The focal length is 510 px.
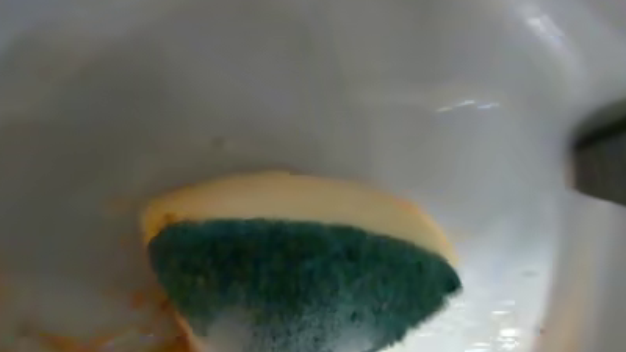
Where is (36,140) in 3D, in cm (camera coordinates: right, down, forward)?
(-5.2, -0.7, 9.4)

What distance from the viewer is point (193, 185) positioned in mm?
99

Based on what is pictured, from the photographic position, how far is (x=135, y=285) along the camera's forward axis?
10.0 centimetres

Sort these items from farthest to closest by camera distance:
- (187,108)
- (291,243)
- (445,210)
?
1. (445,210)
2. (187,108)
3. (291,243)

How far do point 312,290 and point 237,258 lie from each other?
1.3cm

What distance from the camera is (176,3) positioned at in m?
0.10

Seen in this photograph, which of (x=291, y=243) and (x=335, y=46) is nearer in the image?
(x=291, y=243)

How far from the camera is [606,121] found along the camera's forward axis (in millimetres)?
141

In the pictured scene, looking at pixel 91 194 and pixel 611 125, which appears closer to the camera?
pixel 91 194

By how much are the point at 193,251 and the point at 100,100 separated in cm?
3.8

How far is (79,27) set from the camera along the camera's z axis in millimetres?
94

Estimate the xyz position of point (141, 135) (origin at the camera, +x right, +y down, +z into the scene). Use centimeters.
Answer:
(-3.4, -0.8, 9.9)

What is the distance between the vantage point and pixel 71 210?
0.10 m

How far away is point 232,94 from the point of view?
10.2cm

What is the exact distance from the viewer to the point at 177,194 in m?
0.10

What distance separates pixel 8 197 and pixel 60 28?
0.03 meters
